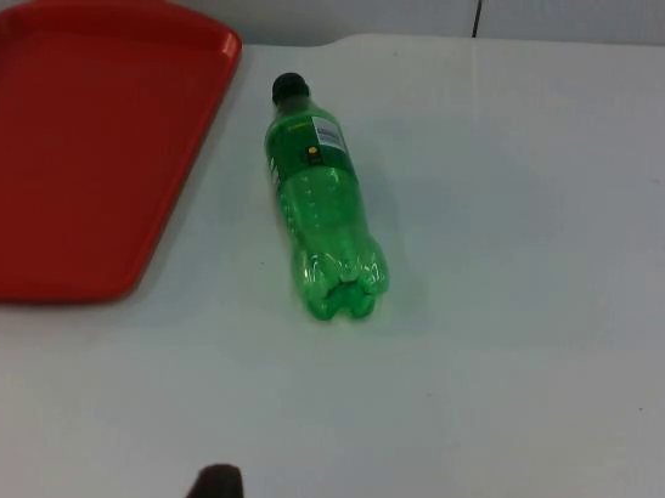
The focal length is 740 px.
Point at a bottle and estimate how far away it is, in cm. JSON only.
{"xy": [339, 267], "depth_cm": 46.4}
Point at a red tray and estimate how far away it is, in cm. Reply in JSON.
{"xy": [39, 160], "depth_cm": 60.6}
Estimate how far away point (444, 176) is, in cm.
58.4
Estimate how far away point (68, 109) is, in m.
0.649
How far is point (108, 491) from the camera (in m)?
0.421
